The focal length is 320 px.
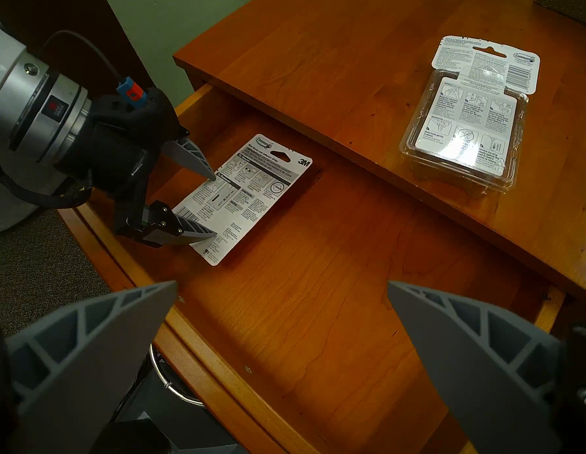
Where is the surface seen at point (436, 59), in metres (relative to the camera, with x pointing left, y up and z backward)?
(-0.143, 0.163, -0.287)

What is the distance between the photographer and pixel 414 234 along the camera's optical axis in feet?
1.15

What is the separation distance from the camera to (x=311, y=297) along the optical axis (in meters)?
0.34

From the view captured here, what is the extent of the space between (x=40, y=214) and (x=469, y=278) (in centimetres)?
138.0

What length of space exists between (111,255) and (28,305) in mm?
964

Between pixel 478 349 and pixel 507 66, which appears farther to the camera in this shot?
pixel 507 66

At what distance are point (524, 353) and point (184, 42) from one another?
921 mm

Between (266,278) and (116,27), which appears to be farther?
(116,27)

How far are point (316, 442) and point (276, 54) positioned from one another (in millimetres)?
392

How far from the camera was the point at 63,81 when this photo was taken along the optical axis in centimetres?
21.4

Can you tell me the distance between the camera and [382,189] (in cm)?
38.0

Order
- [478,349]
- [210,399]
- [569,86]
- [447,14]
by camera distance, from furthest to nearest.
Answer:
[447,14] > [569,86] > [210,399] > [478,349]

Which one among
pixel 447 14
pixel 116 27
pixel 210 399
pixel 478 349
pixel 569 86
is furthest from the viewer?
pixel 116 27

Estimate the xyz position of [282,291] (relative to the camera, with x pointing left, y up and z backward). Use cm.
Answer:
(1.1, -7.0, -34.1)

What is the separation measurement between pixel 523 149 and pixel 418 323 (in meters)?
0.26

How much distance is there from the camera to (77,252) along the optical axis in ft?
3.24

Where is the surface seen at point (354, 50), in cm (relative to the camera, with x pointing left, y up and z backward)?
(-7.3, 20.5, -34.6)

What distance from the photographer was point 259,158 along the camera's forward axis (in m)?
0.40

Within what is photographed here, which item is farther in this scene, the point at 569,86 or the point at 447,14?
the point at 447,14

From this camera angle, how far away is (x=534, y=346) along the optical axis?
0.06 metres

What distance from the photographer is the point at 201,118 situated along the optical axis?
40.2cm

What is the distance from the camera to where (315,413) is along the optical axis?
28.8 centimetres

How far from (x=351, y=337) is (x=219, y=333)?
0.437 feet
